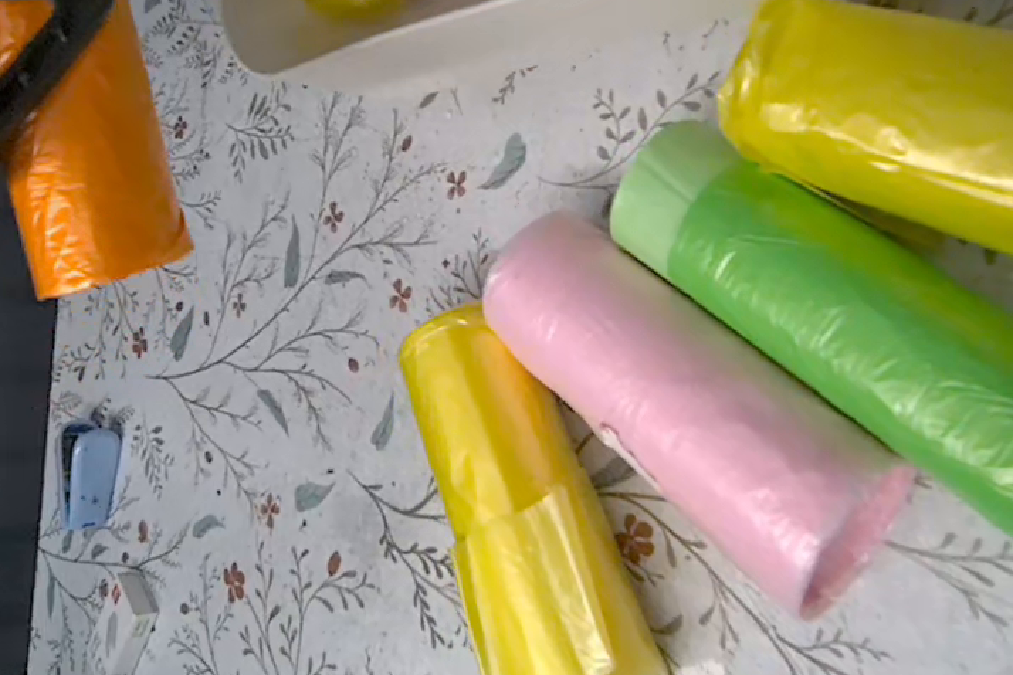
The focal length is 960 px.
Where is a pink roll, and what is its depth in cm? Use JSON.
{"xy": [749, 451], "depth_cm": 25.3}
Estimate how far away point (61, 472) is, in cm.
60.0
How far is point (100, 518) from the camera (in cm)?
58.9
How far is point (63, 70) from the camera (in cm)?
24.3
